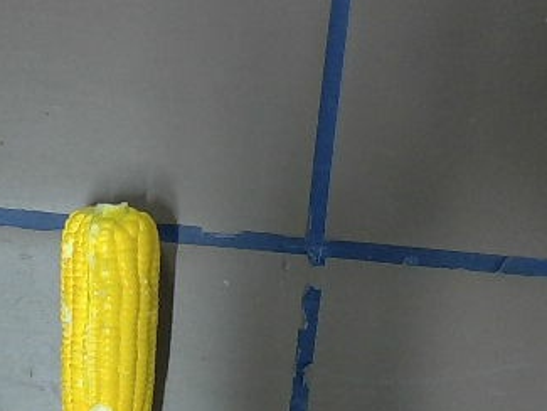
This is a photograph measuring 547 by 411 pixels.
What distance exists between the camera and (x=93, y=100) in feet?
1.369

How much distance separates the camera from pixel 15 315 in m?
0.423

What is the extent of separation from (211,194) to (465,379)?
0.178 m

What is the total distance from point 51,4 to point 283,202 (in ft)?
0.530

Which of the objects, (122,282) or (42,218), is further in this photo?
(42,218)

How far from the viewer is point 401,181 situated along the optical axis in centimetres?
43.2

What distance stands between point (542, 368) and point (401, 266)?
0.330 ft

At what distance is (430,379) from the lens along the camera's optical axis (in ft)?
1.450

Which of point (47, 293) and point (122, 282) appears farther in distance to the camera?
point (47, 293)

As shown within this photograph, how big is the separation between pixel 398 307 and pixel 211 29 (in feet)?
0.599

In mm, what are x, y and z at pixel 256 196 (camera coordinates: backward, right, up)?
(-428, -9, 5)

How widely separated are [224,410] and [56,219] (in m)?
0.143

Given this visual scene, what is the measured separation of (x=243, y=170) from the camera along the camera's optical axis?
1.398 feet

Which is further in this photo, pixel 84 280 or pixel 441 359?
pixel 441 359

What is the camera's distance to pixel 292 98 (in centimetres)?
42.5

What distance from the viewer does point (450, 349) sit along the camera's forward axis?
441mm

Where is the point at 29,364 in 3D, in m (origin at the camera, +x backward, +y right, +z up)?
(-0.426, -0.138, -0.089)

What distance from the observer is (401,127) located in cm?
43.0

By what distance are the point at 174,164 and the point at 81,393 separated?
13.1 cm

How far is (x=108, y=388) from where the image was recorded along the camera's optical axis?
1.273 ft

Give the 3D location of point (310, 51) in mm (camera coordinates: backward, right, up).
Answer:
(-424, 19, 81)
